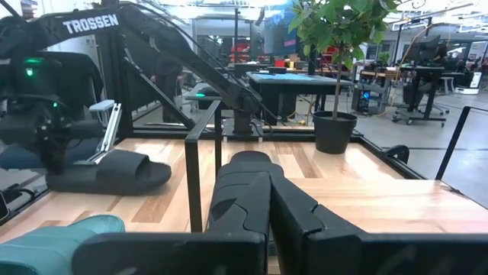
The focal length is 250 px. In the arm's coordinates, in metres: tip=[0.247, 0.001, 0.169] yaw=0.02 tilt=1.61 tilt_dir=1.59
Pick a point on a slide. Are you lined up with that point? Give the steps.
Slide: at (107, 172)
Spot straight below the gripper: below the image
Error right in the image ≈ -0.255 m
Error up in the image ≈ 0.314 m
Image right, in the arm's axes = (cos(yaw), sin(yaw)) = (cos(0.02), sin(0.02)) = (1.000, 0.020)
Image up, in the arm's axes = (-sin(yaw), cos(yaw)) = (-0.020, 1.000)
Move = error right · image right + error up · image up = -0.255 · (1.000, 0.020) + 0.314 · (-0.020, 1.000) = (-0.261, 0.309) m
New position = tip + move = (0.247, 0.001) + (-0.261, 0.309) = (-0.014, 0.310) m
Distance to move = √((-0.261)² + 0.309²) = 0.404 m
Lined up (within 0.02 m)? 0.404 ≥ 0.02, so no
